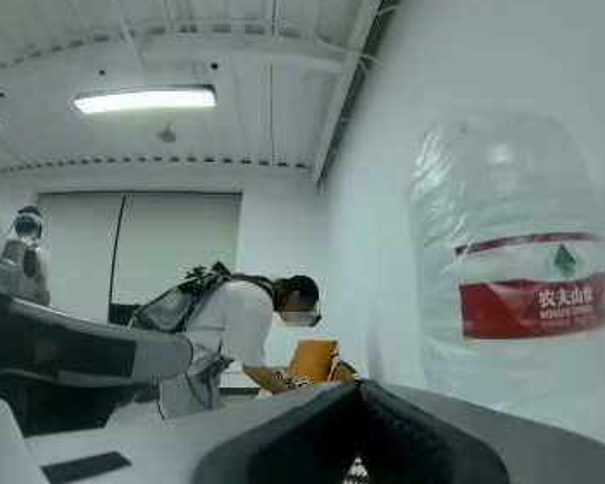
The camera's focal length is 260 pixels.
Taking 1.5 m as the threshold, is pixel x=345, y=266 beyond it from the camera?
Yes
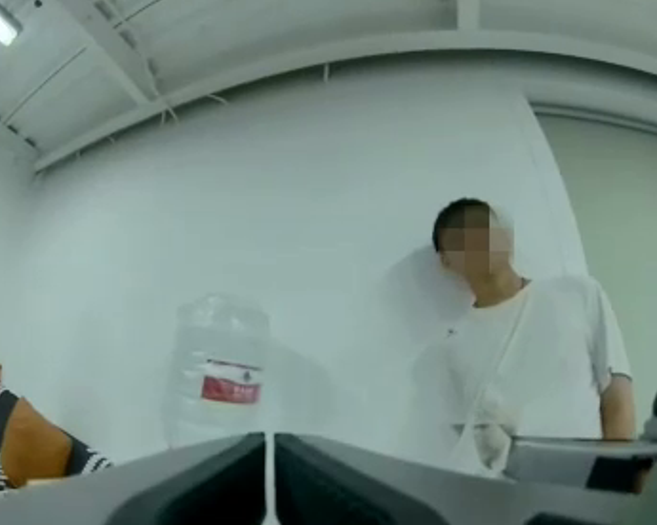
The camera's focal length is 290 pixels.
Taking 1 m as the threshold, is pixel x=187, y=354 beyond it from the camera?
No
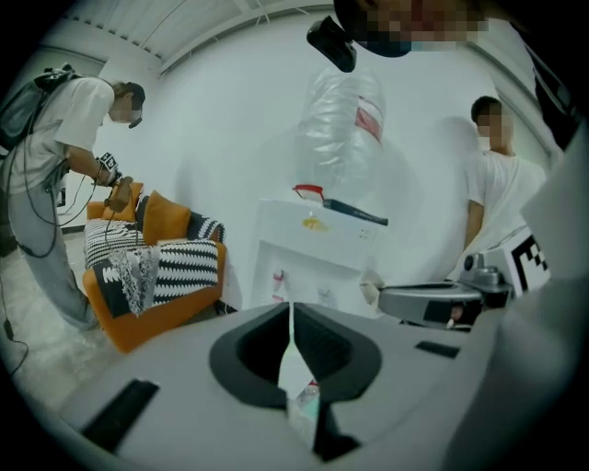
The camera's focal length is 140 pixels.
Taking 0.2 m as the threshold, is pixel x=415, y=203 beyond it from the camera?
Yes
